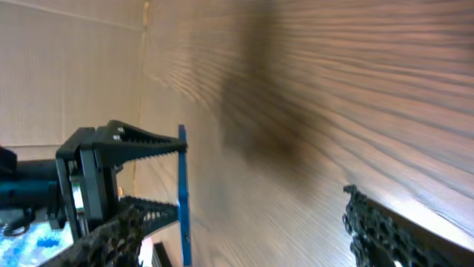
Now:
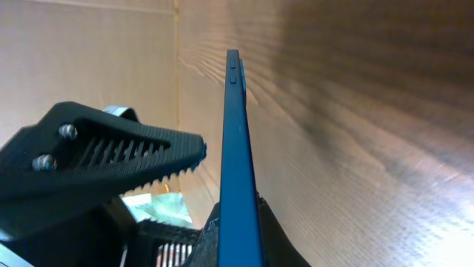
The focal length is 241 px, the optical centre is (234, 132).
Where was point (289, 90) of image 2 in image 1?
[232, 101]
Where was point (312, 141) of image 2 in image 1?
[243, 134]
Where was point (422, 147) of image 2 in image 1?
[293, 132]
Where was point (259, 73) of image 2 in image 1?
[213, 88]
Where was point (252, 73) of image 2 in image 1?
[208, 88]
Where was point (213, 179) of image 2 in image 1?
[169, 175]
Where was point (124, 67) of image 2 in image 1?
[89, 72]
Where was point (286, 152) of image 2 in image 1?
[228, 143]
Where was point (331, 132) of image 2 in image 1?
[254, 127]
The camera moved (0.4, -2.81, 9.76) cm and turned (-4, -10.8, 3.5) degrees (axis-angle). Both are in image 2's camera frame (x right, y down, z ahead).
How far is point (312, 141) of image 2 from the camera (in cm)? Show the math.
In image 1: (243, 134)
Lens distortion: small
Without the rotation = (243, 134) rotated by (4, 10.8, -3.5) degrees = (289, 115)
Parallax in y = 115 - 141 = -26 px
Pixels from centre = 115 - 132 = -17 px
Depth = (focal length · move down - pixels from centre · move ahead) / parallax = (241 · (-2.81) - (-17) · 9.76) / (-26) = (-677.21 - (-165.92)) / (-26) = -511.29 / (-26) = 19.7 cm
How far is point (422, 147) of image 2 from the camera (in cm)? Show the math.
In image 1: (293, 132)
Lens distortion: small
Without the rotation = (293, 132) rotated by (4, 10.8, -3.5) degrees = (344, 109)
Parallax in x = 344 - 422 = -78 px
Pixels from centre = 344 - 234 = 110 px
Depth = (focal length · move right - pixels from centre · move ahead) / parallax = (241 · 0.4 - 110 · 9.76) / (-78) = (96.4 - 1073.6) / (-78) = -977.2 / (-78) = 12.5 cm
